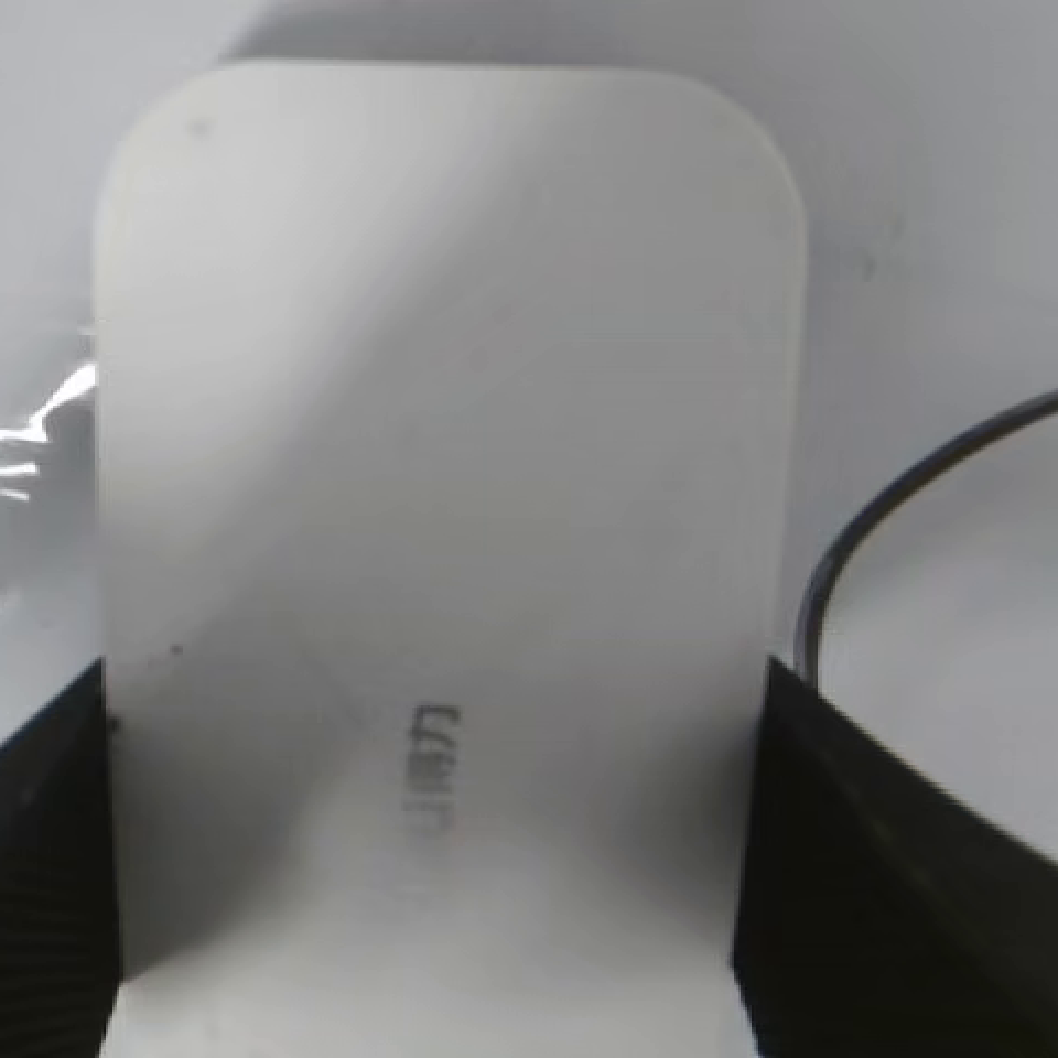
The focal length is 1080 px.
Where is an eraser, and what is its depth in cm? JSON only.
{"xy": [452, 486], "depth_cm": 10.1}
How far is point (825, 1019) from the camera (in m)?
0.087
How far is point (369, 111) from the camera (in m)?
0.094
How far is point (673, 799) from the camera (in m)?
0.105
